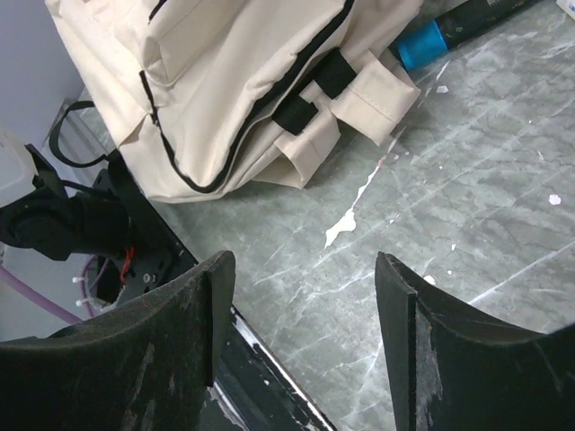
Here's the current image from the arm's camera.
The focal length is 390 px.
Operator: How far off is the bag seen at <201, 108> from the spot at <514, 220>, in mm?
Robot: about 270 mm
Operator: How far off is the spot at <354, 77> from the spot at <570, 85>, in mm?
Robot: about 141 mm
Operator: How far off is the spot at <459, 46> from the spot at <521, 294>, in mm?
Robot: about 183 mm
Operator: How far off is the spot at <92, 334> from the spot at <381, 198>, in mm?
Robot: about 255 mm
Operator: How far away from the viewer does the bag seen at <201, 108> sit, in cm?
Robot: about 35.6 cm
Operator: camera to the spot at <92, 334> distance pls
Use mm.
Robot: about 70 mm
